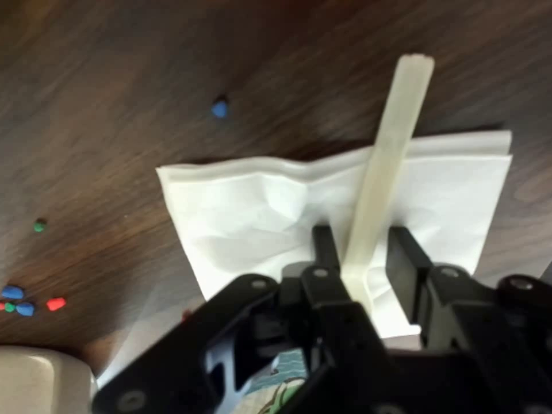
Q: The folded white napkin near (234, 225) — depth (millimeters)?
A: 168mm
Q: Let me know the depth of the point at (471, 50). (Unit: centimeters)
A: 12.2cm
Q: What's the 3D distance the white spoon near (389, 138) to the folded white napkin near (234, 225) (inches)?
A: 2.7in
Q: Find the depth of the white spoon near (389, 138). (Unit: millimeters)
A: 140mm
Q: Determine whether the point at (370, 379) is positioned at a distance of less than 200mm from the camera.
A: yes
